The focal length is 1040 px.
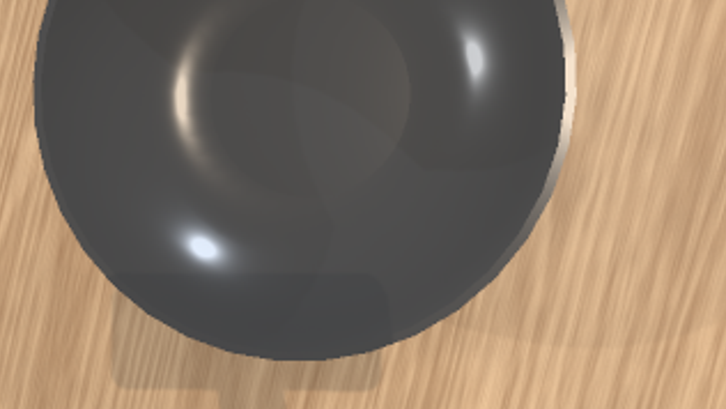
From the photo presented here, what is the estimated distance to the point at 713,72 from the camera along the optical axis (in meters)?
0.357

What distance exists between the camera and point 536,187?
32.6cm

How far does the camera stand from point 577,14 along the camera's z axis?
0.361 m

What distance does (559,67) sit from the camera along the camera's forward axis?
12.71 inches

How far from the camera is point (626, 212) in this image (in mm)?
361

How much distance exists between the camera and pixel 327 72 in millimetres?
366

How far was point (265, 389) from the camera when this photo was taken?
1.237ft

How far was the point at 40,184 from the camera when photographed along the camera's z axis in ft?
1.260
